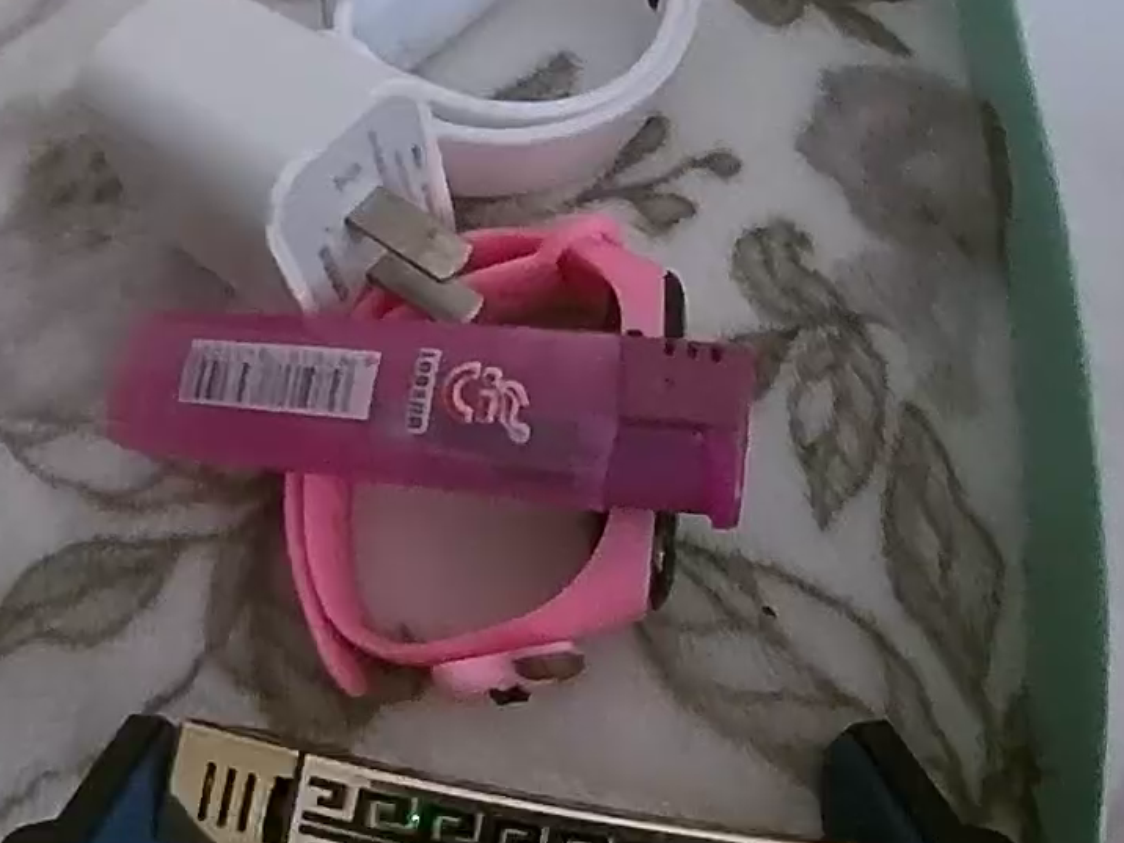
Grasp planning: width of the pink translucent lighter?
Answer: 1.9 centimetres.
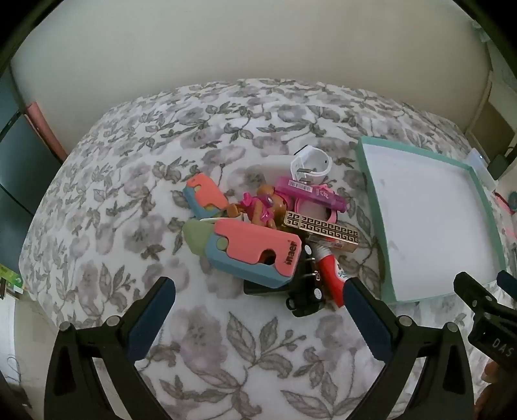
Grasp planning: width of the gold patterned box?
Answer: 2.4 centimetres.
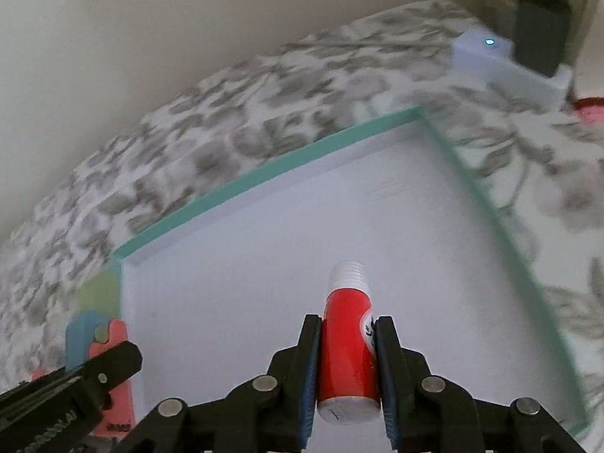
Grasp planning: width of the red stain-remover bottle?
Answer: 1.8 centimetres.
